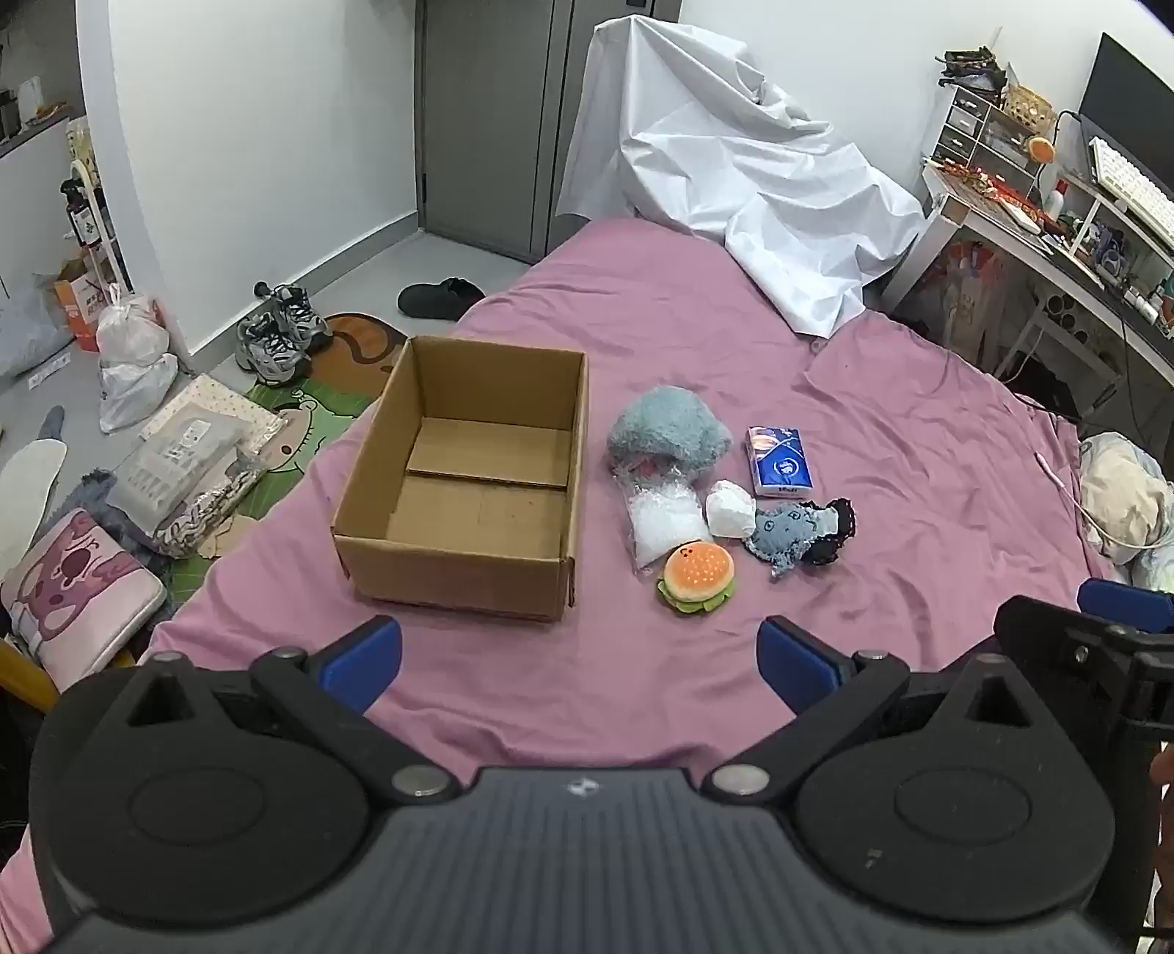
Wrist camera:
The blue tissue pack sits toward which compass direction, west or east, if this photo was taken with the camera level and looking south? west
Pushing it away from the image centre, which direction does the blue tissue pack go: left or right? right
